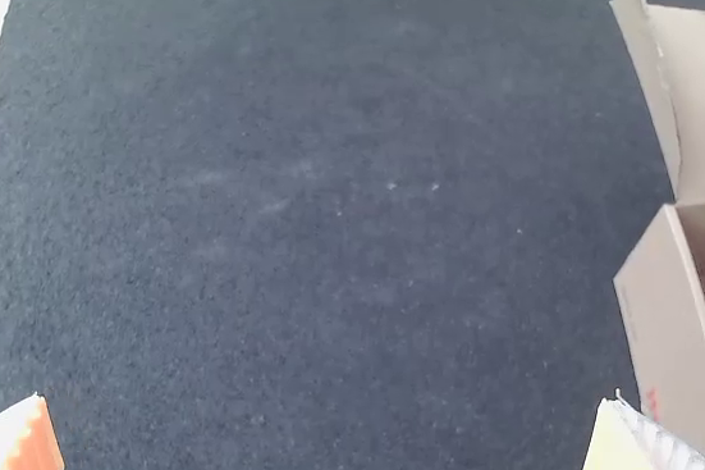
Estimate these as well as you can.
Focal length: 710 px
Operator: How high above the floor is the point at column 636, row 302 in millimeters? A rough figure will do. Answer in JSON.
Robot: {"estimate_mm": 23}
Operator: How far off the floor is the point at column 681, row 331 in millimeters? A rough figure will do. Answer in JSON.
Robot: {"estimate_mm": 67}
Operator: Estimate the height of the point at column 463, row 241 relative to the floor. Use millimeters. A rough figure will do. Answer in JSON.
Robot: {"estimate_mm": 0}
